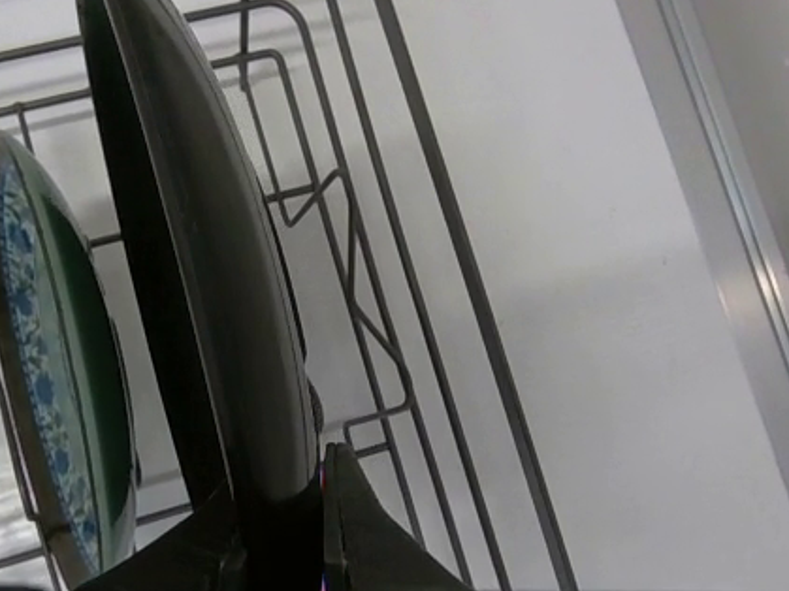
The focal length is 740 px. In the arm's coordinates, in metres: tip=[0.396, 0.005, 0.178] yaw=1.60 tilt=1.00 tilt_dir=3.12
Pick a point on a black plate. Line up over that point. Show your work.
Black plate: pixel (221, 322)
Going straight down, the gripper lands at: (301, 460)
Gap right in the image ~ -0.012 m
Gap up in the image ~ 0.018 m
Image right, in the arm's axes = (cos(yaw), sin(yaw)) = (cos(1.60), sin(1.60)) = (-0.029, 1.000)
Image up, in the arm's axes = (-sin(yaw), cos(yaw)) = (-1.000, -0.029)
Move = gap right * image right + gap up * image up = -0.012 * (-0.029, 1.000) + 0.018 * (-1.000, -0.029) = (-0.018, -0.013) m
New position = tip + move = (0.396, 0.005) + (-0.018, -0.013) = (0.378, -0.008) m
Length of the move = sqrt((-0.018)**2 + (-0.013)**2) = 0.022 m
Lined up before moving (within 0.02 m)? 0.022 >= 0.02, so no
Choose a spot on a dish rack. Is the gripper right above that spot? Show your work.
Dish rack: pixel (290, 70)
Going straight down, the gripper lands at: (301, 460)
Gap right in the image ~ -0.001 m
Gap up in the image ~ 0.170 m
Image right, in the arm's axes = (cos(yaw), sin(yaw)) = (cos(1.60), sin(1.60)) = (-0.029, 1.000)
Image up, in the arm's axes = (-sin(yaw), cos(yaw)) = (-1.000, -0.029)
Move = gap right * image right + gap up * image up = -0.001 * (-0.029, 1.000) + 0.170 * (-1.000, -0.029) = (-0.170, -0.006) m
New position = tip + move = (0.396, 0.005) + (-0.170, -0.006) = (0.226, -0.001) m
Length of the move = sqrt((-0.170)**2 + (-0.006)**2) = 0.170 m
Lined up (within 0.02 m)? 0.170 >= 0.02, so no
